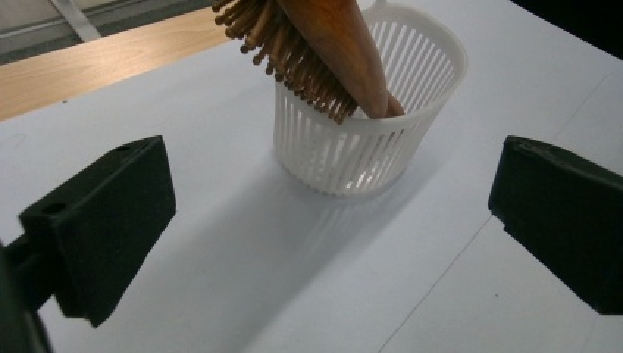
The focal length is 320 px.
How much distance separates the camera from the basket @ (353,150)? around 20.1 centimetres
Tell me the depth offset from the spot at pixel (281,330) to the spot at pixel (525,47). around 22.9 centimetres
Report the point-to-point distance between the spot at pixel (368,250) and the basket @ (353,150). around 7.6 centimetres
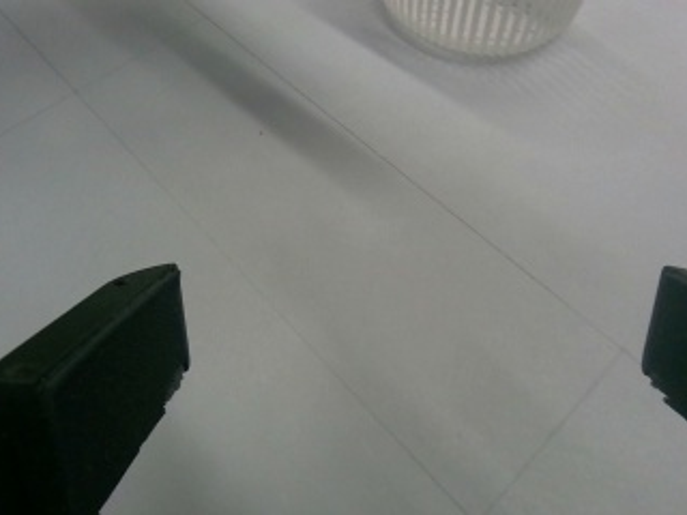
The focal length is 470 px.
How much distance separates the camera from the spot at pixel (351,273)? around 21.4 centimetres
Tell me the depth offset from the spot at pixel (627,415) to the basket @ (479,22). around 6.6 centimetres
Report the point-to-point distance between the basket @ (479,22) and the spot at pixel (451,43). around 2.1 centimetres
